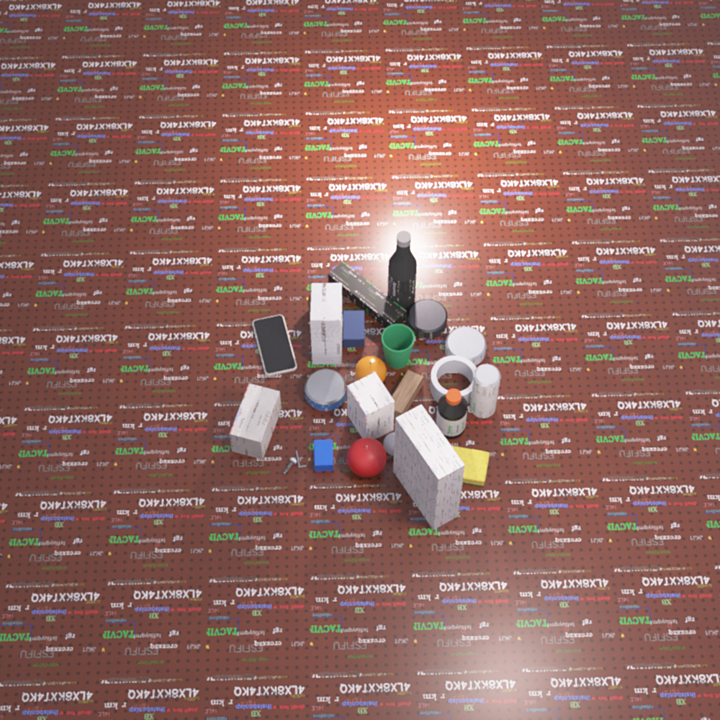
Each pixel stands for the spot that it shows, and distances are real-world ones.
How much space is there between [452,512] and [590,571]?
0.288 meters

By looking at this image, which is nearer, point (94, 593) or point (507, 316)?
point (94, 593)

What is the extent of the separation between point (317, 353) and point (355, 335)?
0.308 feet

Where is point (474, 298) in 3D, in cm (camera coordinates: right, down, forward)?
(24.6, -13.3, 313.4)

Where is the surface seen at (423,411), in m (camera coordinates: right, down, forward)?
(0.119, 0.097, 2.735)

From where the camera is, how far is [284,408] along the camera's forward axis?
9.814 feet

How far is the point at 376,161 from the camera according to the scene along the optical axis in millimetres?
3331

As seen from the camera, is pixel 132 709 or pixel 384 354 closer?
pixel 132 709

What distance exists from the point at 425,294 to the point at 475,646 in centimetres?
79.9

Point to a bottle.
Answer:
(451, 414)

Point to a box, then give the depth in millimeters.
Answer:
(353, 329), 3052 millimeters

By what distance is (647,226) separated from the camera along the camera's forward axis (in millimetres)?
3234

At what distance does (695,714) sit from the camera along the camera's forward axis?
2.655m

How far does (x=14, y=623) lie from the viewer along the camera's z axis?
2748mm

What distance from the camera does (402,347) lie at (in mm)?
3049

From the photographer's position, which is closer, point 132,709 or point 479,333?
point 132,709

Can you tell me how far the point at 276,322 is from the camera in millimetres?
3092

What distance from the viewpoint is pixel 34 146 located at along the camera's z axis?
132.09 inches

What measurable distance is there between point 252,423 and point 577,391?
678 mm
